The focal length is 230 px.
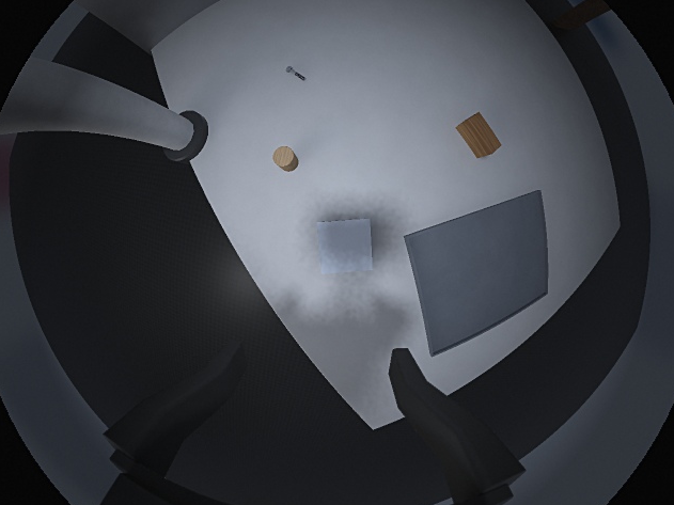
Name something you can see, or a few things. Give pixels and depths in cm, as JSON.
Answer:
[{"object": "cylinder", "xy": [285, 158], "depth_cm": 27.0}, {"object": "tray", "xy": [480, 269], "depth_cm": 34.7}, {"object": "tile", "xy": [345, 246], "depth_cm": 33.1}, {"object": "block", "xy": [479, 136], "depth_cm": 26.8}, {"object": "bolt", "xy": [295, 73], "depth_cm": 27.5}]

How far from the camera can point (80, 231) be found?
0.900 meters

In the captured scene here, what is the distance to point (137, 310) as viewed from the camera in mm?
1013

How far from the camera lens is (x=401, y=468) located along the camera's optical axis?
135.8 cm

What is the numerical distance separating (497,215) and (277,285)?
0.393 m

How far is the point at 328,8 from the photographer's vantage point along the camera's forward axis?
251mm

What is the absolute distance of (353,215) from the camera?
1.080 ft

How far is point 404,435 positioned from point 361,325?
1.551 metres

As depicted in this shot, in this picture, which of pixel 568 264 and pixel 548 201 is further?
pixel 568 264

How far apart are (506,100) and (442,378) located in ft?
1.916

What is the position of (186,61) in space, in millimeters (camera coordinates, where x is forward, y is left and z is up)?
(262, 293, 372)

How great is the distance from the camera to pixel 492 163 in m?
0.315

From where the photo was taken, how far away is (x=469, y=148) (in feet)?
1.018

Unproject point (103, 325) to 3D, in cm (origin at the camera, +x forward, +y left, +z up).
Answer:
(104.1, 182.9, -56.1)

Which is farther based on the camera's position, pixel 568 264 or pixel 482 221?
pixel 568 264

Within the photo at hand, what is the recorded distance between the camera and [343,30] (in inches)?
10.42

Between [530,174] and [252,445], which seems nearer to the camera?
[530,174]

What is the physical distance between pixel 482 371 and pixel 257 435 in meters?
1.608
